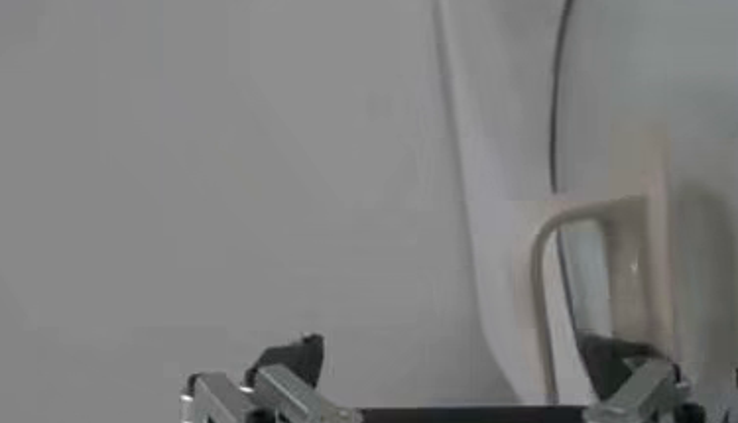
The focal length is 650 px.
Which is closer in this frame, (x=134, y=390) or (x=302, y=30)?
(x=302, y=30)

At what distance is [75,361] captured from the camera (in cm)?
61.3

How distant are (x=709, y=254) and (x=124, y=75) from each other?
49.2 centimetres

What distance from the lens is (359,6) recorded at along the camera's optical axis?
569 millimetres

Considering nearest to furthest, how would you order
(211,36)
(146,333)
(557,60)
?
(557,60), (211,36), (146,333)

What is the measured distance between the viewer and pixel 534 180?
0.390 meters

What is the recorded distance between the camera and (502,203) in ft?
1.552

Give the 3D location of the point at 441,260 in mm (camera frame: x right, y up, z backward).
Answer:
(72, -48, -632)

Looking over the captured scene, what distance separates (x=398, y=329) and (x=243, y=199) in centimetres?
19.7

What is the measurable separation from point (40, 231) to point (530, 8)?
0.459m

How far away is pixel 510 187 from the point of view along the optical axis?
0.448 meters

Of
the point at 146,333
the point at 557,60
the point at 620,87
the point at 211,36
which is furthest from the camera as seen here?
the point at 146,333

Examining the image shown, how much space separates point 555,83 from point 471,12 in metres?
0.172

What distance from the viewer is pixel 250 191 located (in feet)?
1.955

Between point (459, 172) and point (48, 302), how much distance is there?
0.389 meters

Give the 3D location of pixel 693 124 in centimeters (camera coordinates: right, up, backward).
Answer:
(10.8, 2.9, -20.6)

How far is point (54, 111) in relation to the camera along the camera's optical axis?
0.561 m

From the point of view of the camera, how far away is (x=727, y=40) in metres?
0.181

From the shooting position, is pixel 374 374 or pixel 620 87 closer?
pixel 620 87

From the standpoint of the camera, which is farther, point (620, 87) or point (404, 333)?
point (404, 333)

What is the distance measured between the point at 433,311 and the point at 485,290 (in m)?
0.075

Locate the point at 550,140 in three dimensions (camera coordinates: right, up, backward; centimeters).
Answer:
(9.9, 3.9, -34.5)

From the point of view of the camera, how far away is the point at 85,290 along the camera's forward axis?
59.9 centimetres
